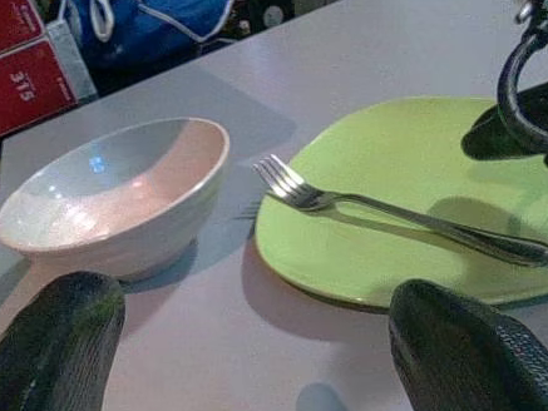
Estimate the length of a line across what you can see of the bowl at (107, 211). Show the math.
Physical span ≈ 13.1 cm
Edge pixels: (11, 250), (228, 163)
Span in pixels = sqrt((228 - 11)^2 + (250 - 163)^2) = 234 px
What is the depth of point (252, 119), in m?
0.496
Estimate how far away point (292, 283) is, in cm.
29.2
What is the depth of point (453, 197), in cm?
30.4
